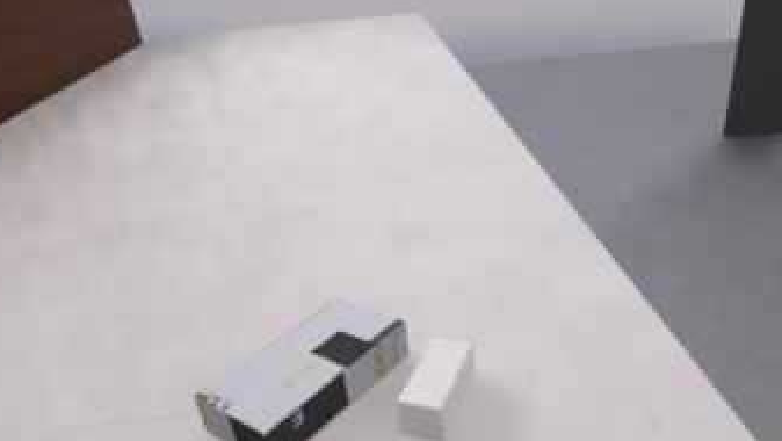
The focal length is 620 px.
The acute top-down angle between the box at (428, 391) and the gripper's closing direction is 72 deg.
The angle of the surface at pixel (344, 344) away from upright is 90 deg.
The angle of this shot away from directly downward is 66 deg.
